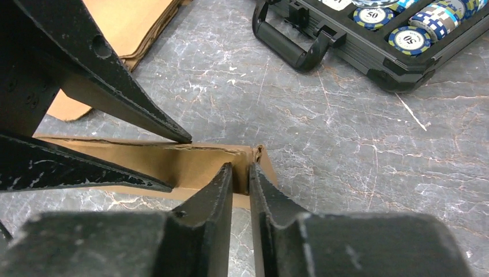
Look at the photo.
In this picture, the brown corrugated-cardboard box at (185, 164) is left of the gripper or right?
left
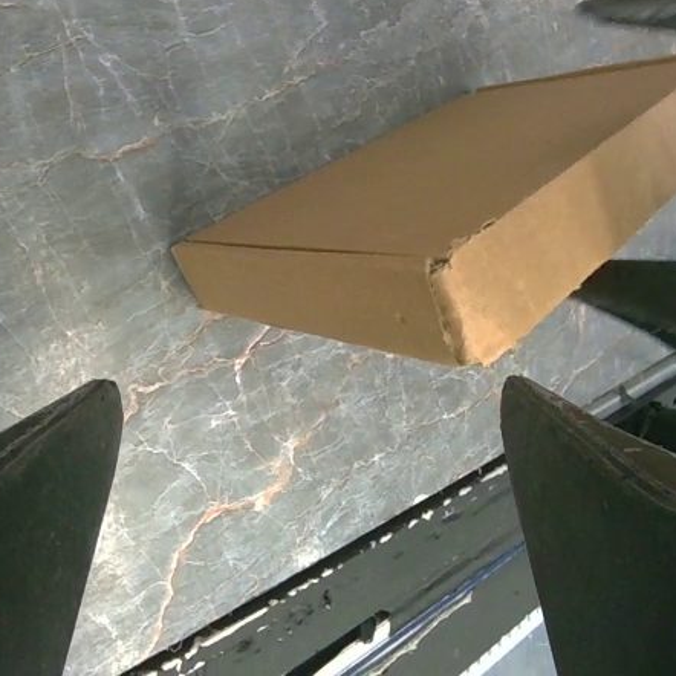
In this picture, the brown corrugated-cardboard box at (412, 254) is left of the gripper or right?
right
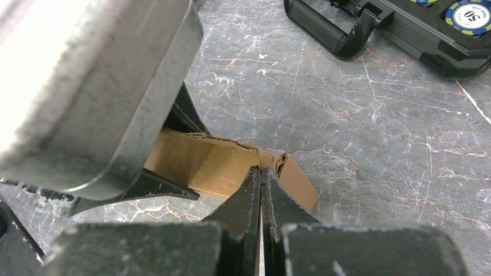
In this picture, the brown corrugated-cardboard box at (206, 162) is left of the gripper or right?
left
